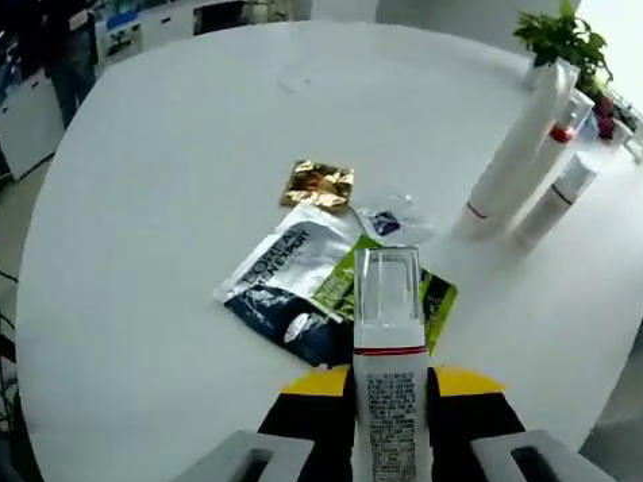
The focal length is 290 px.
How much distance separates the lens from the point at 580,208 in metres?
0.31

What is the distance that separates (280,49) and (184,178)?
1.482ft

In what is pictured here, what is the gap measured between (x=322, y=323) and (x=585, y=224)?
402mm

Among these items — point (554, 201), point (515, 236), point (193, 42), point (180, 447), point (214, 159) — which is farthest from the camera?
point (193, 42)

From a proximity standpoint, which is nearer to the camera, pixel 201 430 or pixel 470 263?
pixel 201 430

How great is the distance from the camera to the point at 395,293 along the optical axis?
0.10 metres

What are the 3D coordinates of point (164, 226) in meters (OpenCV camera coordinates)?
(-0.151, -0.014, 0.243)

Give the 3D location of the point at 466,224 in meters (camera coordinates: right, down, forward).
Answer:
(0.143, -0.017, 0.257)

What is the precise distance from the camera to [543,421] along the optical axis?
0.14 metres

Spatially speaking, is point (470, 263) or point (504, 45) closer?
point (470, 263)

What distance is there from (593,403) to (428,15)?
3.15 meters

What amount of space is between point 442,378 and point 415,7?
3.26m

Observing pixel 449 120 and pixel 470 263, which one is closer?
pixel 470 263

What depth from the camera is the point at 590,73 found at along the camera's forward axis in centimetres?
50.1

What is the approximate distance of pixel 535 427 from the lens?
14.4 centimetres

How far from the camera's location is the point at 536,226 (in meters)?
0.21

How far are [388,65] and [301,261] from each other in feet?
1.69

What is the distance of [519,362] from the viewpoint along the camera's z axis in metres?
0.18

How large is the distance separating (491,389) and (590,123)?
0.87m

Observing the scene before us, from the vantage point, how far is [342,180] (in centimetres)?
28.7

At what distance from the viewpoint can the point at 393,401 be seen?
0.304ft

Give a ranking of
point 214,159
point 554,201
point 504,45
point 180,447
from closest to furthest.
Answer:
point 180,447 → point 554,201 → point 214,159 → point 504,45

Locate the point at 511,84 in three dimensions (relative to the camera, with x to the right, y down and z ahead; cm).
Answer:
(54.7, -49.2, 63.3)
